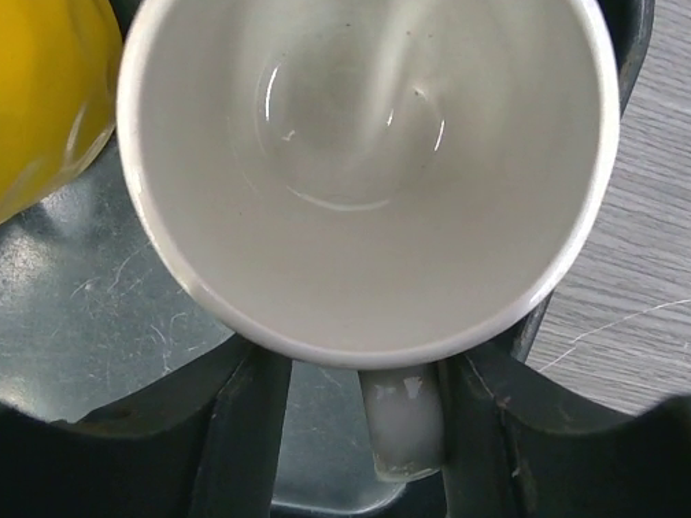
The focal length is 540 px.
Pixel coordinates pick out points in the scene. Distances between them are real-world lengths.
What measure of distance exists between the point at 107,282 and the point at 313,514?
0.12 m

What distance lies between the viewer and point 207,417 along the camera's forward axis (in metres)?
0.08

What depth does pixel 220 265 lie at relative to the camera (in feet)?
0.32

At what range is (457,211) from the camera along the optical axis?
0.13m

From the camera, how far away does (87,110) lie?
0.13m

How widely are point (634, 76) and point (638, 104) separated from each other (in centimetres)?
3.2

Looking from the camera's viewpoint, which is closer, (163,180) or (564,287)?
(163,180)

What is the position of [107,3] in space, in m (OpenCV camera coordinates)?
(-0.063, -0.068, 0.144)

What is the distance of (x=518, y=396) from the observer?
0.08 meters

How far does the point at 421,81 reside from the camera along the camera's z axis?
0.14 metres

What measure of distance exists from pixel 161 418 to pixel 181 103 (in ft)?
0.18

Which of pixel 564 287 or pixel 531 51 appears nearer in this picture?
pixel 531 51

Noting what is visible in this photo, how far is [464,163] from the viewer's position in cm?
13.4

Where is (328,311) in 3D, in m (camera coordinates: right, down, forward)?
(-0.003, 0.010, 0.106)

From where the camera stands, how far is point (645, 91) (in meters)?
0.17

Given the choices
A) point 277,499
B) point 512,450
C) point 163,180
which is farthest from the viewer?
point 277,499

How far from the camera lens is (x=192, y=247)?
0.09m

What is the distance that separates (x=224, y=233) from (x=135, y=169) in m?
0.03

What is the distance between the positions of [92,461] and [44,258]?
14.9 cm

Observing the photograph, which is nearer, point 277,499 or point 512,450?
point 512,450

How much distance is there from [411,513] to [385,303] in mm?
133

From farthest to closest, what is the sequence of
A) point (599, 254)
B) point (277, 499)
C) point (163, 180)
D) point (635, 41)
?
point (277, 499)
point (599, 254)
point (635, 41)
point (163, 180)

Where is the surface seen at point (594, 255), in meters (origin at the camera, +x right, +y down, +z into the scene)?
(0.087, -0.001, 0.184)
